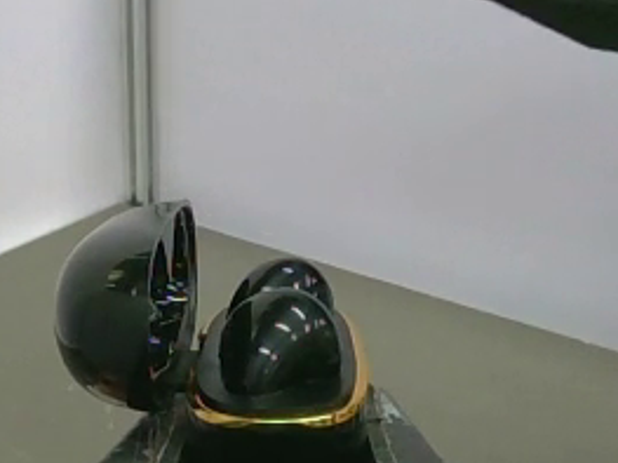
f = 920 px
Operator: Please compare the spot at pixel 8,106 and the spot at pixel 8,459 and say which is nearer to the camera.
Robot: the spot at pixel 8,459
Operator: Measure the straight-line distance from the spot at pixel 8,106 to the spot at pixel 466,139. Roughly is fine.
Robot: 449 millimeters
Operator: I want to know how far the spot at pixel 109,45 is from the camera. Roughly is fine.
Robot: 1016 millimeters
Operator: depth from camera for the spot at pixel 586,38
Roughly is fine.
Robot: 206 millimeters
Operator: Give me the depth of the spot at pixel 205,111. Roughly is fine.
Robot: 1027 millimeters
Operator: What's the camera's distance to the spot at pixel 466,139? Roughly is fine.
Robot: 866 millimeters
